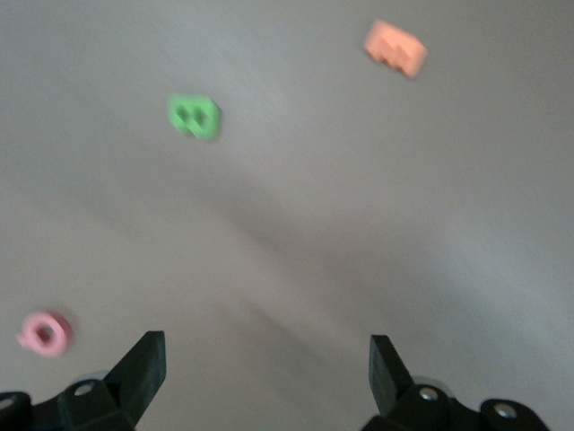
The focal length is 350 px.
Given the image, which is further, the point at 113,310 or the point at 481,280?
the point at 113,310

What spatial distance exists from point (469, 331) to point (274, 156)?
0.191m

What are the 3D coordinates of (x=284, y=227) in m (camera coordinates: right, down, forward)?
(-0.004, 0.006, 0.252)

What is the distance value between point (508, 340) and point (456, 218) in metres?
0.101

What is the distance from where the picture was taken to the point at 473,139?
9.28 inches

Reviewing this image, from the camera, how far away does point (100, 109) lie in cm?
24.9

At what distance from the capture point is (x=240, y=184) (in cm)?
25.0

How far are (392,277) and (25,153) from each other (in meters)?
0.287

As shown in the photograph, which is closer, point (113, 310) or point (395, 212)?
point (395, 212)

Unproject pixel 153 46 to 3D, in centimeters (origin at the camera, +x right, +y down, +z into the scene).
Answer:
(-9.5, -12.1, 24.1)

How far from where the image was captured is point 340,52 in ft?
0.766

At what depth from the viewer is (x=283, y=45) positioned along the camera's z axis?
0.235 meters

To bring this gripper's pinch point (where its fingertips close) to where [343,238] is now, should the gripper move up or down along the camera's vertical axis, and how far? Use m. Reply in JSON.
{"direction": "up", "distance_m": 0.049}

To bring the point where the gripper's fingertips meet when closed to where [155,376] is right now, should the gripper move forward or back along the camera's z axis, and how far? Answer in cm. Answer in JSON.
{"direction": "back", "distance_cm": 2.4}

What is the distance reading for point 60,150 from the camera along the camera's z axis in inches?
10.06

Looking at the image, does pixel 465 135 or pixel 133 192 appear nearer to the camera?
pixel 465 135

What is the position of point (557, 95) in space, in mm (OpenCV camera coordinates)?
(177, -82, 229)

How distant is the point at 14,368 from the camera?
28.2 centimetres

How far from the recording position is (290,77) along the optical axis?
0.780 ft

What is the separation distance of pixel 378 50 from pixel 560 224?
174mm

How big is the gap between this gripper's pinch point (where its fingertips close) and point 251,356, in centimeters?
11.4

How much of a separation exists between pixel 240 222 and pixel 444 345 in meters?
0.176

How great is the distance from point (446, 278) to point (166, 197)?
212 mm

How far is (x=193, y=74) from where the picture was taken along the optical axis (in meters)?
0.242

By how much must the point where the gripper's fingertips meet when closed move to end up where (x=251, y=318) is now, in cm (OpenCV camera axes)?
(-1.9, 1.3, 9.9)
